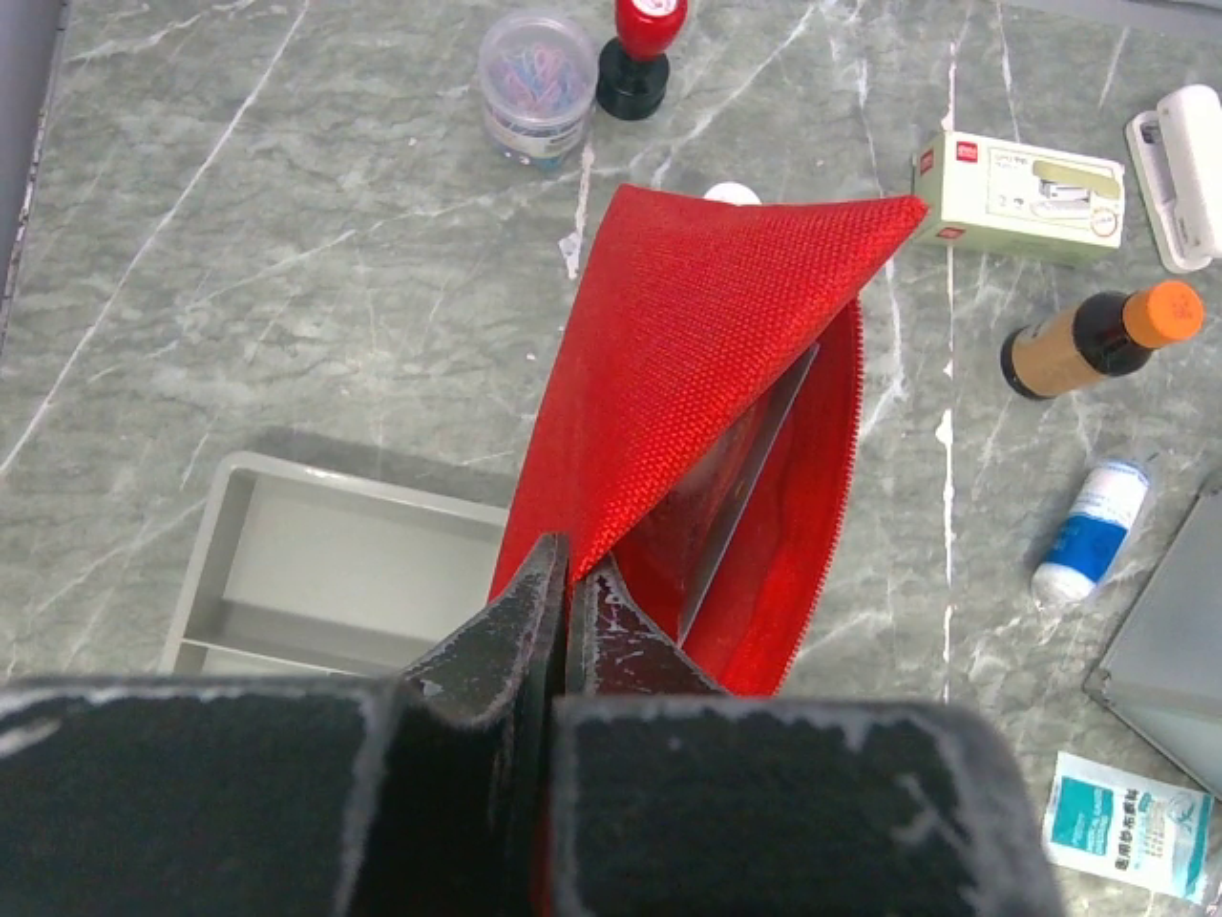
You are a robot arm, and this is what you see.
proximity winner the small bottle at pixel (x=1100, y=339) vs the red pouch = red pouch
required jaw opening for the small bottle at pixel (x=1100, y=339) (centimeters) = 4.1
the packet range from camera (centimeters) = 41.4
